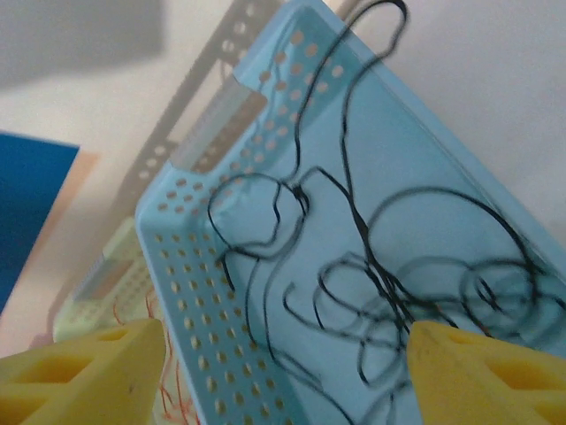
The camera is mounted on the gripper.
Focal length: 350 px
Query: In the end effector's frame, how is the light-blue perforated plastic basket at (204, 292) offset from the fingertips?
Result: 6.4 cm left; 10.9 cm down; 14.9 cm forward.
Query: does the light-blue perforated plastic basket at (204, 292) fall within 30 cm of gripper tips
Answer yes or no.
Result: Yes.
